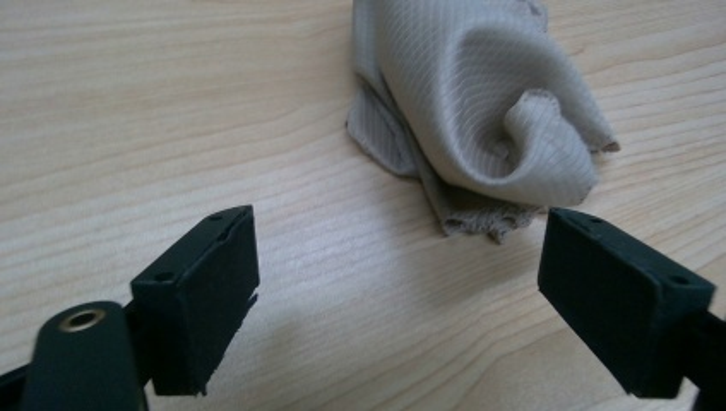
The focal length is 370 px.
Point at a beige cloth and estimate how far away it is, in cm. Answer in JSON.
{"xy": [475, 117], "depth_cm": 12.8}
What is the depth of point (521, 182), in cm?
10.1
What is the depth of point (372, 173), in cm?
14.7
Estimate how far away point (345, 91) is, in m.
0.170
